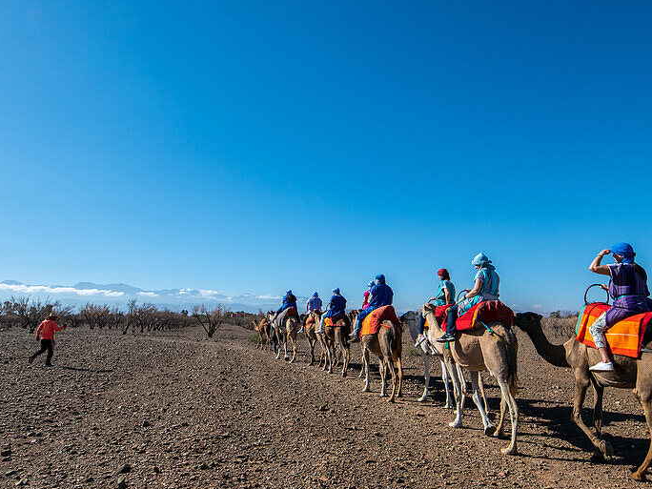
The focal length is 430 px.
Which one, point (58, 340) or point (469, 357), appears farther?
point (58, 340)

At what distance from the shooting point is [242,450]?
20.8 feet

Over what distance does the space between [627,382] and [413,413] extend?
4153mm

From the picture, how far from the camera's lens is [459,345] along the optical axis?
760cm

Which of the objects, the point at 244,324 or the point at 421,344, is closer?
the point at 421,344

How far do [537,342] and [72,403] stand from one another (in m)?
9.68

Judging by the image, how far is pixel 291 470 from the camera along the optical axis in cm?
555

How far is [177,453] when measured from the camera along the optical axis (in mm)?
6223

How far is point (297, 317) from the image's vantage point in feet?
58.8

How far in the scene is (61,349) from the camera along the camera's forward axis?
2080cm

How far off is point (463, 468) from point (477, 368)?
2.06m

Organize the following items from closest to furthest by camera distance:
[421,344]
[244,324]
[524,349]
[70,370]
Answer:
1. [421,344]
2. [70,370]
3. [524,349]
4. [244,324]

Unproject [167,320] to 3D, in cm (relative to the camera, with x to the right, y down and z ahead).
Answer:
(-1606, 802, 4472)

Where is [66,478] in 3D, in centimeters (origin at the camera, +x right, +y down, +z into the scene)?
(-318, 290, 548)

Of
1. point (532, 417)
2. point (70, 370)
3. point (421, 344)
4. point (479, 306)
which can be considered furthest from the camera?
point (70, 370)

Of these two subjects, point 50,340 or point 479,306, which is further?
point 50,340

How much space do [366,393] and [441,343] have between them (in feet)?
10.9

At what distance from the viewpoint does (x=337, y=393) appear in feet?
35.2

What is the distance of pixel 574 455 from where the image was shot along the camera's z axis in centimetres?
632

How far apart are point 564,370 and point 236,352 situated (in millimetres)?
13606

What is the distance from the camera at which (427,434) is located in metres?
7.31

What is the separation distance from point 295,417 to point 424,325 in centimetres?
348

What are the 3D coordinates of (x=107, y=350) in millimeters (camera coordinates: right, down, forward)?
(-10253, 5098, 20787)
